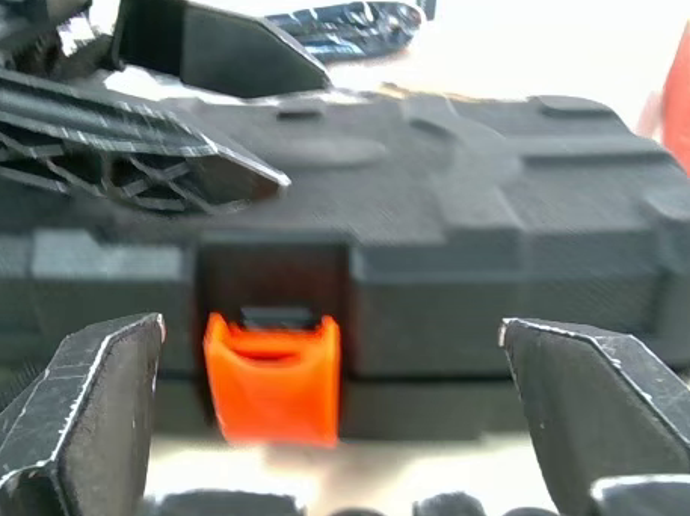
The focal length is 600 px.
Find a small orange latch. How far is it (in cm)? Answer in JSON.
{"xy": [272, 374], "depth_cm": 13.2}
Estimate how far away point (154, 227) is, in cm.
13.9
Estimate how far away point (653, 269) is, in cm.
13.5
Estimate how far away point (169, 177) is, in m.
0.13
